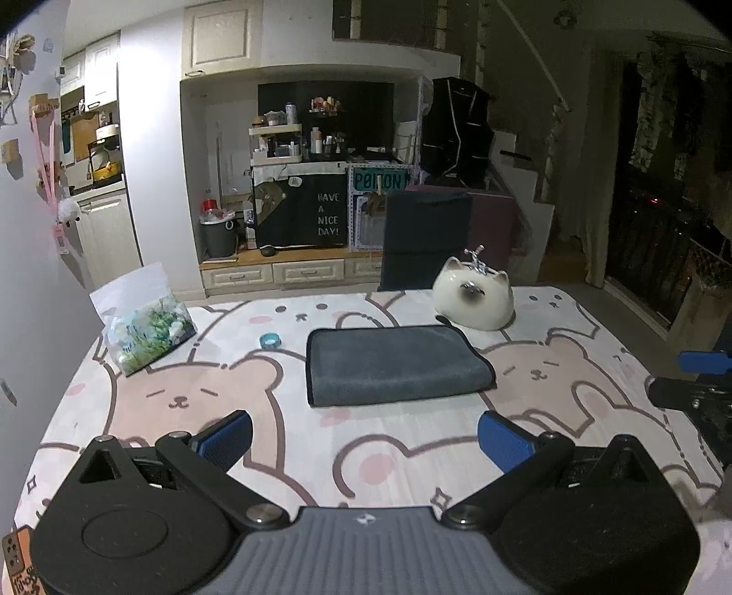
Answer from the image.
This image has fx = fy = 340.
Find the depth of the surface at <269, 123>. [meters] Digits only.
1.78
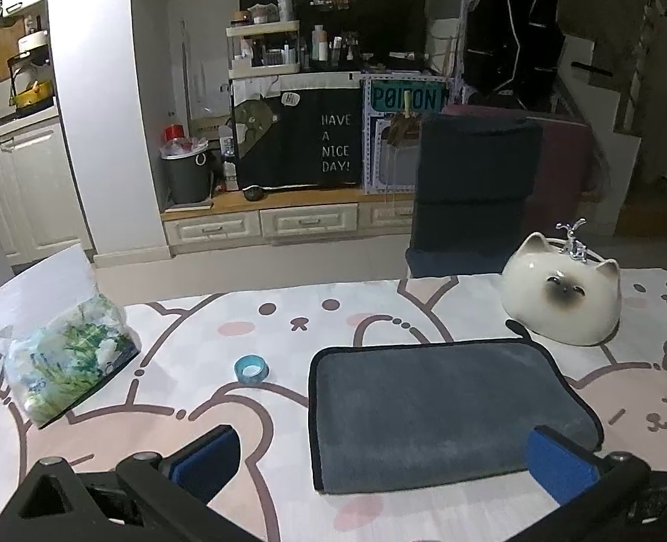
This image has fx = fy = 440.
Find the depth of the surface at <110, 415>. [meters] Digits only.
0.45
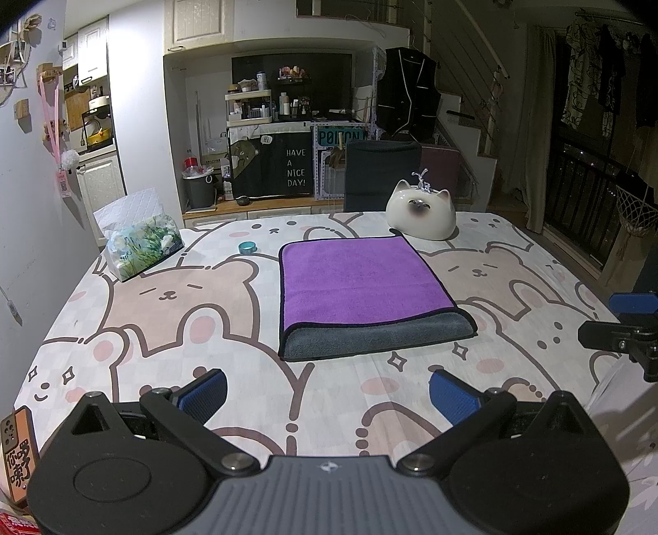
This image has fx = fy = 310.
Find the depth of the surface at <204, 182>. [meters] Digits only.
2.06
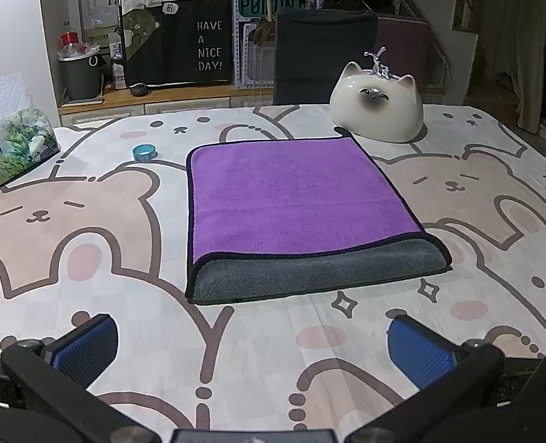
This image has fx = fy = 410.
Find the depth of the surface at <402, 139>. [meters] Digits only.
0.71
